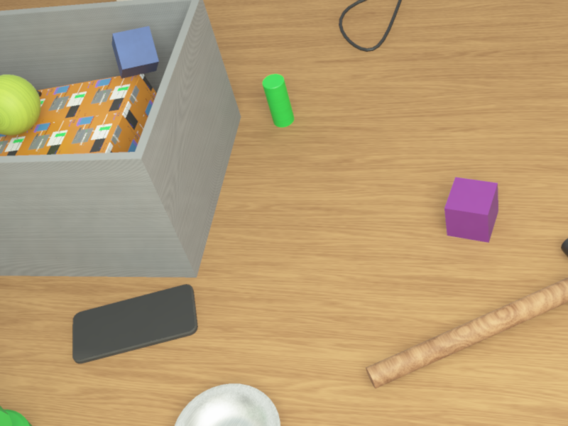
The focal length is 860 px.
Distance from camera: which is greater, the block at x=135, y=52 or the spot at pixel x=488, y=358?
block at x=135, y=52
What depth would a depth sensor at the camera report for the phone at x=134, y=324 in cm? Number only.
106.1
From the phone at x=134, y=324, how far is the block at x=135, y=52 in cm? Number only.
34.9
How distant is the cylinder at x=278, y=100 from the spot at pixel x=83, y=62 in cm? Number only.
29.1
Less than 300 cm between the lens and the cylinder at x=278, y=100? Answer yes or no.
Yes
What's the camera's distance to the spot at pixel x=198, y=263 in cm? Number only.
110.7
How far away does the spot at pixel x=171, y=317 sit from the point where this was shot in cm? Number only.
105.5
